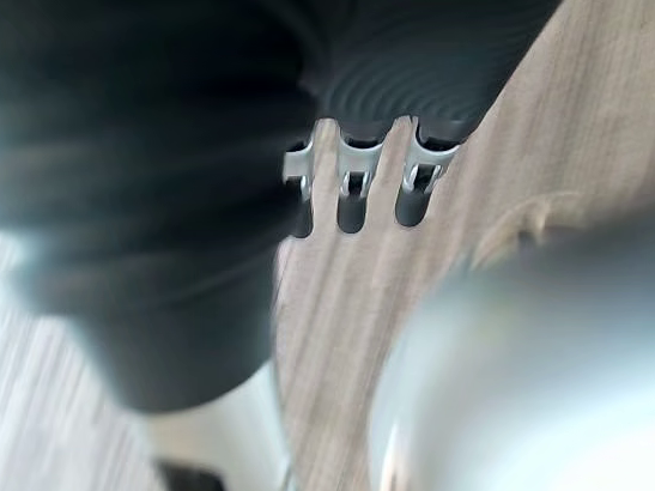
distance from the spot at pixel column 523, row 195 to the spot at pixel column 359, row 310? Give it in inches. 12.2 inches
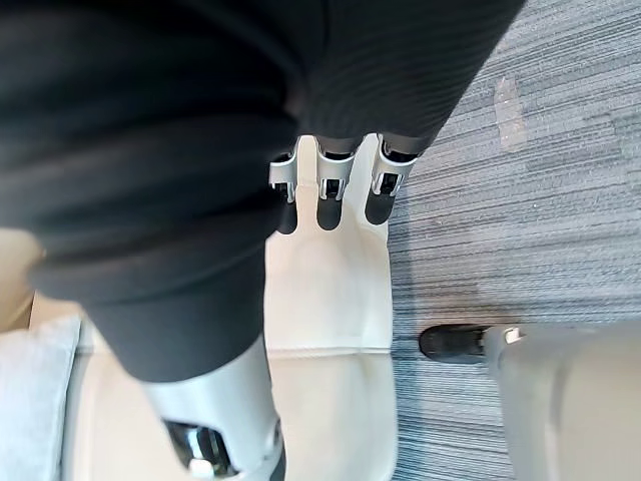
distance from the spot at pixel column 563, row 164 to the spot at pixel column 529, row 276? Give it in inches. 7.6 inches
